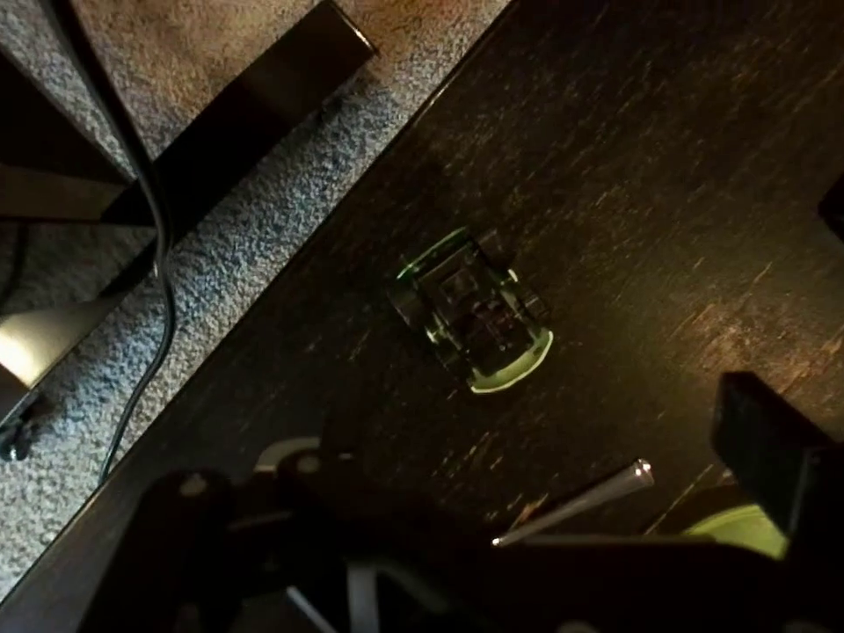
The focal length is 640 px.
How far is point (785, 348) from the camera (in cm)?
38.2
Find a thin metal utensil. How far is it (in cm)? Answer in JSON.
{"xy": [578, 505], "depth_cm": 38.8}
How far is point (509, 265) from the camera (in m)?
0.369
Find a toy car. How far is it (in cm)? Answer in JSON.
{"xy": [477, 317], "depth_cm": 35.1}
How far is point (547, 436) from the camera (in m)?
0.385
